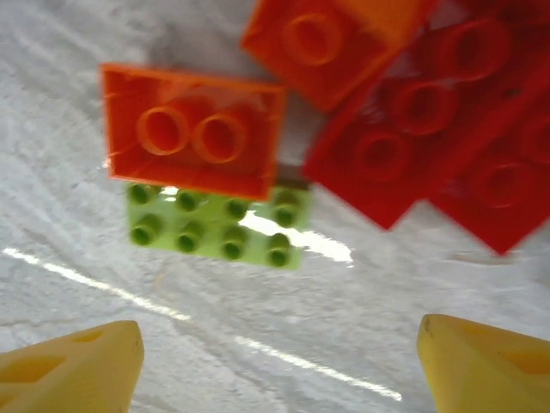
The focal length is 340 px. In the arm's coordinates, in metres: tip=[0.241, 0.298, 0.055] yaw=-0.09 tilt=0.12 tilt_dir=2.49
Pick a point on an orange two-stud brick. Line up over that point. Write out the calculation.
Orange two-stud brick: at (193, 132)
Going straight down, the gripper lands at: (287, 276)
Offset right in the picture ≈ -0.025 m
Offset up in the picture ≈ 0.053 m
Picture right, in the arm's axes = (cos(yaw), sin(yaw)) = (cos(-0.09), sin(-0.09)) = (0.996, -0.090)
Picture up, in the arm's axes = (-sin(yaw), cos(yaw)) = (0.090, 0.996)
Move = offset right × picture right + offset up × picture up = -0.025 × (0.996, -0.090) + 0.053 × (0.090, 0.996) = (-0.020, 0.055) m
Target = tip + move = (0.241, 0.298) + (-0.020, 0.055) = (0.221, 0.353) m
Length of the move = √((-0.020)² + 0.055²) = 0.059 m
Already lined up (within 0.02 m)? 0.059 ≥ 0.02, so no
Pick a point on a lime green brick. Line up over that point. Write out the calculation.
Lime green brick: at (219, 227)
Going straight down, the gripper lands at: (287, 276)
Offset right in the picture ≈ -0.023 m
Offset up in the picture ≈ 0.019 m
Picture right, in the arm's axes = (cos(yaw), sin(yaw)) = (cos(-0.09), sin(-0.09)) = (0.996, -0.090)
Picture up, in the arm's axes = (-sin(yaw), cos(yaw)) = (0.090, 0.996)
Move = offset right × picture right + offset up × picture up = -0.023 × (0.996, -0.090) + 0.019 × (0.090, 0.996) = (-0.021, 0.021) m
Target = tip + move = (0.241, 0.298) + (-0.021, 0.021) = (0.220, 0.319) m
Length of the move = √((-0.021)² + 0.021²) = 0.030 m
Already lined up (within 0.02 m)? 0.030 ≥ 0.02, so no
